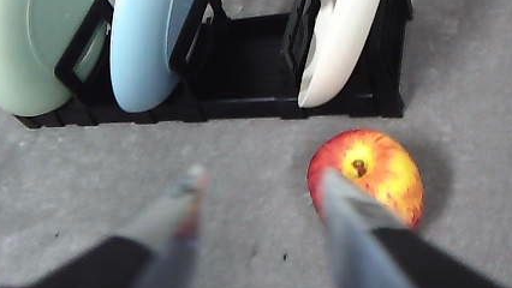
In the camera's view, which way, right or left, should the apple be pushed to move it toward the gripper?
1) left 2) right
1
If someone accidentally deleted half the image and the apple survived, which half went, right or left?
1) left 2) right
1
